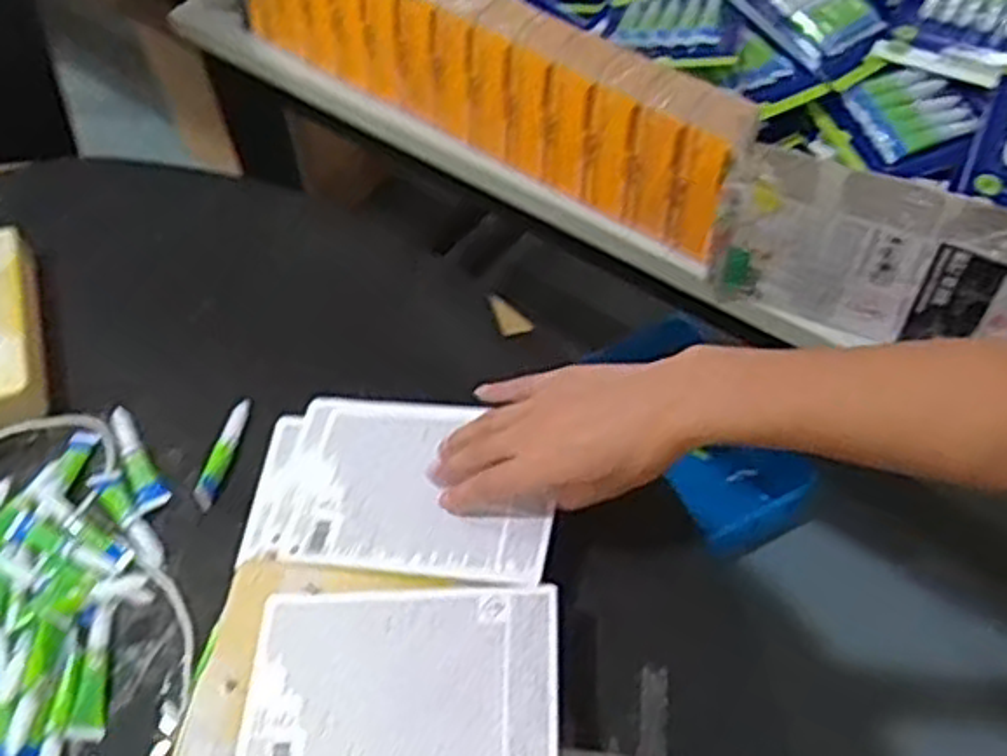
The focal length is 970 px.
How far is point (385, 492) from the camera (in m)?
0.610
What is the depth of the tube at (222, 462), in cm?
66.4
